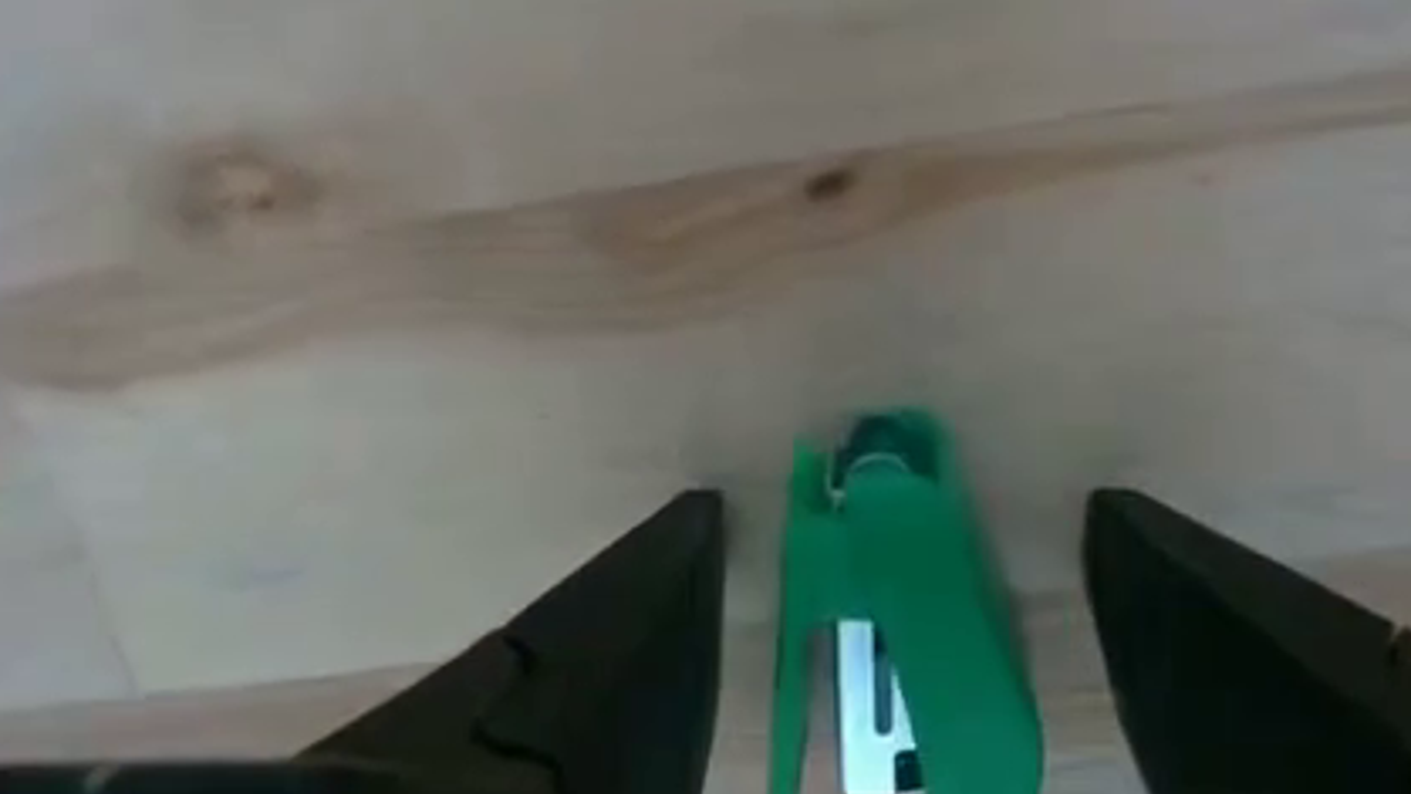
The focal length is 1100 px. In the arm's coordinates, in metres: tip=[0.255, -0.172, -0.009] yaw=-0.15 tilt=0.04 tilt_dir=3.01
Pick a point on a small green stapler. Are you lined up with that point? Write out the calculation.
Small green stapler: at (913, 680)
Where the gripper would land: (903, 525)
Offset right in the picture ~ 0.001 m
Offset up in the picture ~ -0.008 m
Picture right, in the arm's axes = (cos(yaw), sin(yaw)) = (cos(-0.15), sin(-0.15)) = (0.989, -0.149)
Picture up, in the arm's axes = (-sin(yaw), cos(yaw)) = (0.149, 0.989)
Move = offset right * picture right + offset up * picture up = 0.001 * (0.989, -0.149) + (-0.008) * (0.149, 0.989) = (0.000, -0.008) m
Target = tip + move = (0.255, -0.172) + (0.000, -0.008) = (0.255, -0.180) m
Length of the move = sqrt(0.000**2 + (-0.008)**2) = 0.008 m
Lined up (within 0.02 m)? 0.008 < 0.02, so yes
